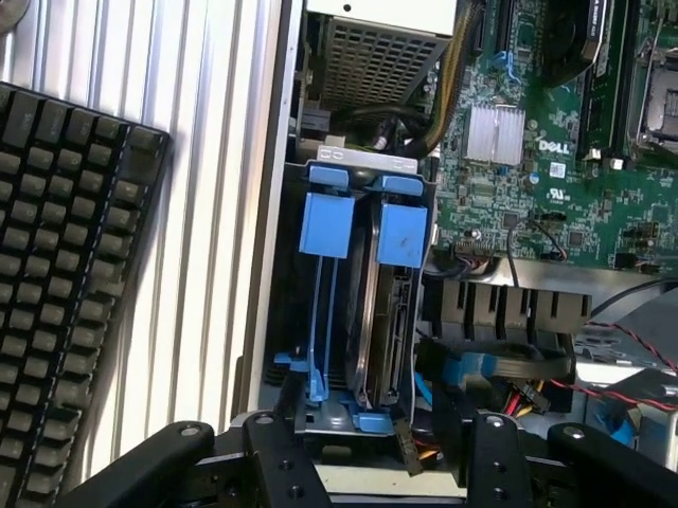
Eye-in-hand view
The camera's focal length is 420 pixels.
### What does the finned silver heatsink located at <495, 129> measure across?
approximately 4.7 cm

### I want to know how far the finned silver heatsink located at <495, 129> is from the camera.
approximately 32.0 cm

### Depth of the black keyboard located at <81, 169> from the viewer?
approximately 29.0 cm

